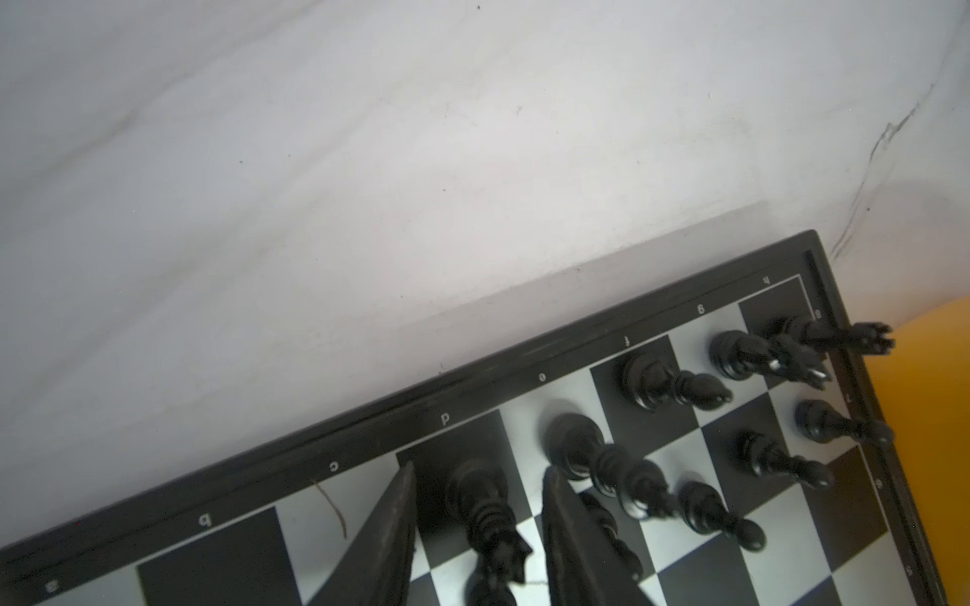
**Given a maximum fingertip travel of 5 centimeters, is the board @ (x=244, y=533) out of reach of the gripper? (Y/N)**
Y

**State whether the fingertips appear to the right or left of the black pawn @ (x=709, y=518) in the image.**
left

